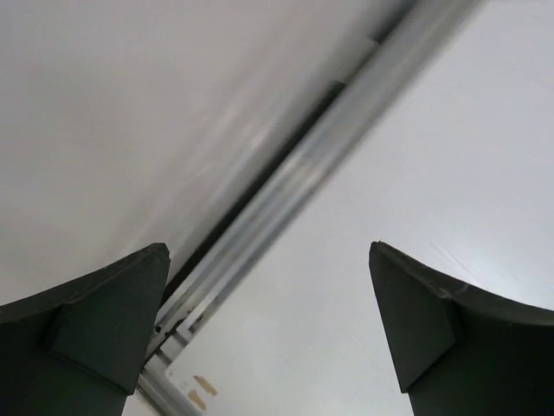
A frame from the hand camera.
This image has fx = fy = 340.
Can you tell if the point at 45,155 is closer to the camera than the point at 47,356? Return a boolean.
false
What's the range from the camera to the point at 429,254 (cm)?
approximately 36 centimeters
How far off is the point at 525,82 from whoever took this picture (cm)?
approximately 37 centimeters
What distance is the point at 9,187 from the camera at (cm)?
approximately 39 centimeters
